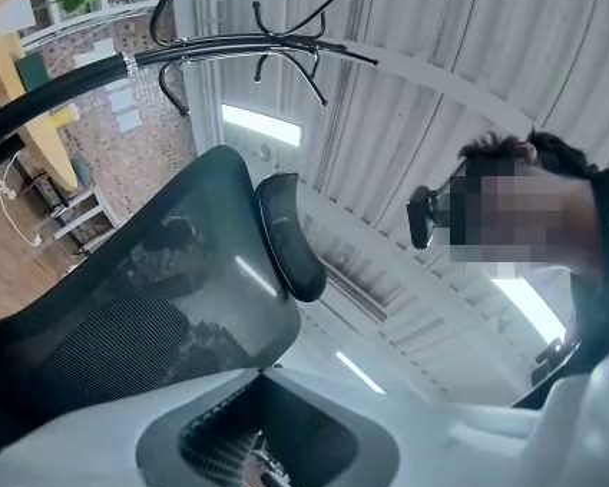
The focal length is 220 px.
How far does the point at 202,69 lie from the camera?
2.134 meters

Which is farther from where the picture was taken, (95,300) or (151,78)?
(151,78)

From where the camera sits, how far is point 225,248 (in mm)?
361

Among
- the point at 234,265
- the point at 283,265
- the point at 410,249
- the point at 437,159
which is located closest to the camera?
the point at 234,265

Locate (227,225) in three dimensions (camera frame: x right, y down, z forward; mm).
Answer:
(-133, -33, 358)

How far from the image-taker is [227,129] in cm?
279.3

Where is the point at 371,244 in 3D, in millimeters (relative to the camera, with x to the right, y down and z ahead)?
(756, 4, 2456)

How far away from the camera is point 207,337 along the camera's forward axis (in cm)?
33.3

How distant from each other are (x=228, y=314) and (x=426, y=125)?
79.84 inches

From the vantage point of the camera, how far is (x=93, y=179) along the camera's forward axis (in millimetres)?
1846

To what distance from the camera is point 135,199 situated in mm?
2472

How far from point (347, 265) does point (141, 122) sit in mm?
3336

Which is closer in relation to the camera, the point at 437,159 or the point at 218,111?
the point at 437,159

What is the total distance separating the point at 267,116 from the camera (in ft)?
6.010

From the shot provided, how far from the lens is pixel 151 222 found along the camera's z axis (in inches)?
9.41

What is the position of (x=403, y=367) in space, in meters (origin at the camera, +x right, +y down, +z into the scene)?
(1.641, 1.910, 3.103)

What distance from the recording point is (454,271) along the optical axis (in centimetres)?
208.1

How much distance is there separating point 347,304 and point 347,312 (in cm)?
19.3

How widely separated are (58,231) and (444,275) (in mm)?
4325

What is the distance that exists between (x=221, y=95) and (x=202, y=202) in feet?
9.499

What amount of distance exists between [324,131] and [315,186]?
71.1 centimetres

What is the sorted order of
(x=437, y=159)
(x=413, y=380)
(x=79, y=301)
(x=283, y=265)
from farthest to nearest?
(x=413, y=380) > (x=437, y=159) > (x=283, y=265) > (x=79, y=301)
